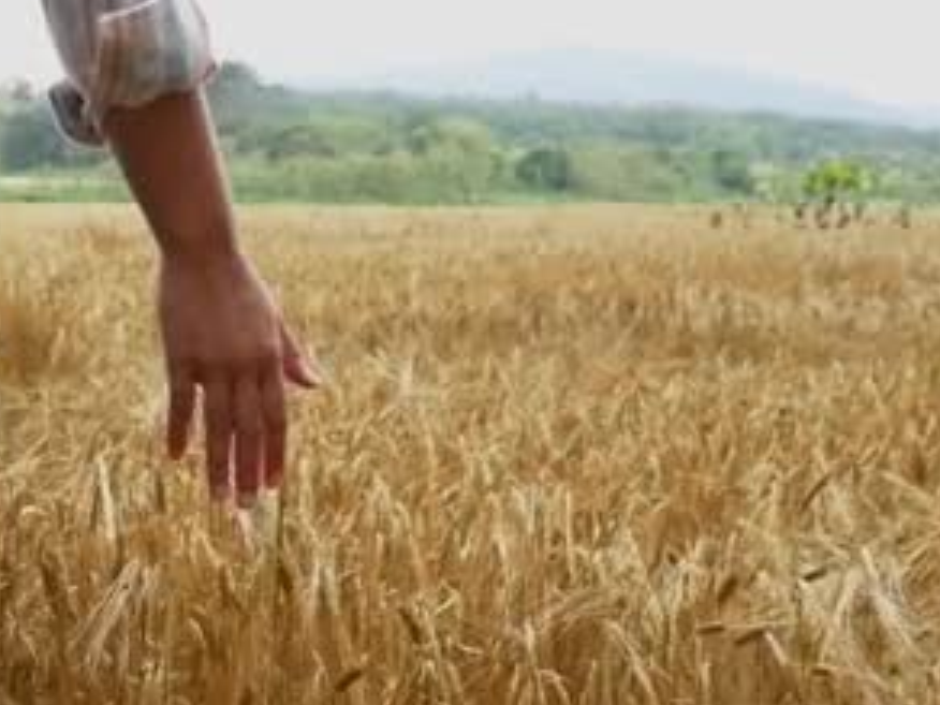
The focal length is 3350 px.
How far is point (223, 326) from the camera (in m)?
2.355
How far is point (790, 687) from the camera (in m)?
2.840
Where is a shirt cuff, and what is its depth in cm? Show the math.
Pixel: (136, 62)
Edge pixels: (59, 127), (204, 14)
Apparent size = sqrt((204 - 59)^2 + (127 - 14)^2) = 184 px
True size ≈ 12.3 cm
Distance from the camera = focal length * true size / apparent size = 3350 * 12.3 / 184 = 223.9 cm
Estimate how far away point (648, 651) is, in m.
2.827
